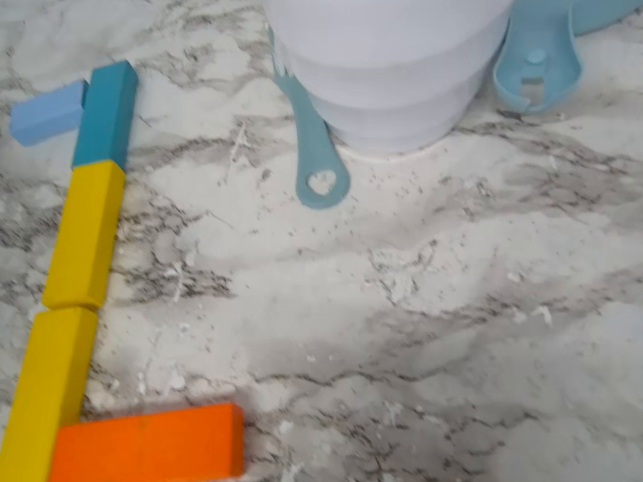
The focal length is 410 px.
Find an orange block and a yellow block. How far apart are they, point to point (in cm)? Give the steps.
Orange block: pixel (172, 448), depth ≈ 18.0 cm
Yellow block: pixel (49, 389), depth ≈ 20.6 cm
Gap across the image ≈ 7.3 cm
Depth gap = 20.6 - 18.0 = 2.6 cm
Straight-line distance = √(gap across the image² + depth gap²) = √(7.3² + 2.6²) = 7.7 cm
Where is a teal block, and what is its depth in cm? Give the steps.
Position in the image: (103, 142)
Edge pixels: (84, 111), (131, 119)
Apparent size = √((131 - 84)² + (119 - 111)²) = 48 px
Physical size ≈ 3.2 cm
Distance from the camera = focal length × physical size / apparent size = 410 × 3.2 / 48 = 27.3 cm
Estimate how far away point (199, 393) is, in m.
0.204
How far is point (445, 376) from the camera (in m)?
0.182
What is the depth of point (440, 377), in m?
0.182
